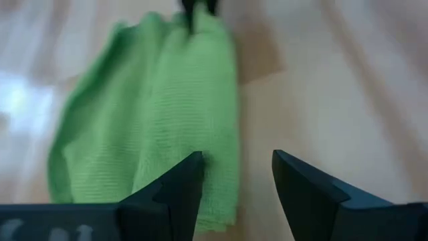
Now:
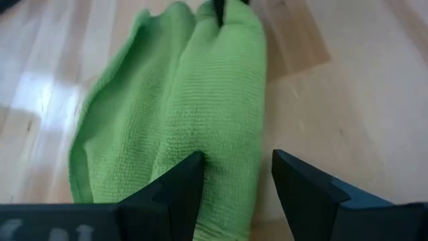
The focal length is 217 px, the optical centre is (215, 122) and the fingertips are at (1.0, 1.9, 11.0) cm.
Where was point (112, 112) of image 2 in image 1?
[92, 115]
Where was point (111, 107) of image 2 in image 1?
[91, 110]
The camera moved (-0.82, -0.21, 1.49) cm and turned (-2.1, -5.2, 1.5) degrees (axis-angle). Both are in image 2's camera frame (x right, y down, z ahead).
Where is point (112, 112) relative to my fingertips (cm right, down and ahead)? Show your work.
Same point in image 1: (92, 115)
Lens distortion: small
With the camera's turn undone = (92, 115) rotated by (2.1, 5.2, -1.5) degrees = (116, 110)
Shift in x = 116 - 112 = 4 px, too small to triangulate
Depth ≈ 14.8 cm
Right of the camera = (x - centre x) · depth / focal length = (112 - 215) · 14.8 / 217 = -7.0 cm
Down from the camera = (y - centre y) · depth / focal length = (112 - 122) · 14.8 / 217 = -0.7 cm
From the fingertips = (right, down, depth) - fingertips = (-7.0, -0.7, 14.8) - (1.0, 1.9, 11.0) = (-8.0, -2.6, 3.8) cm
Would closing now pinch that exact spot? no
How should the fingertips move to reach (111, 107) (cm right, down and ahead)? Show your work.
Same point in image 1: (91, 110)
Lens distortion: small
With the camera's turn undone = (91, 110) rotated by (2.1, 5.2, -1.5) degrees = (115, 106)
Shift in x = 115 - 111 = 4 px, too small to triangulate
Depth ≈ 15.0 cm
Right of the camera = (x - centre x) · depth / focal length = (111 - 215) · 15.0 / 217 = -7.2 cm
Down from the camera = (y - centre y) · depth / focal length = (107 - 122) · 15.0 / 217 = -1.0 cm
From the fingertips = (right, down, depth) - fingertips = (-7.2, -1.0, 15.0) - (1.0, 1.9, 11.0) = (-8.2, -2.9, 4.0) cm
Would closing now pinch that exact spot? no
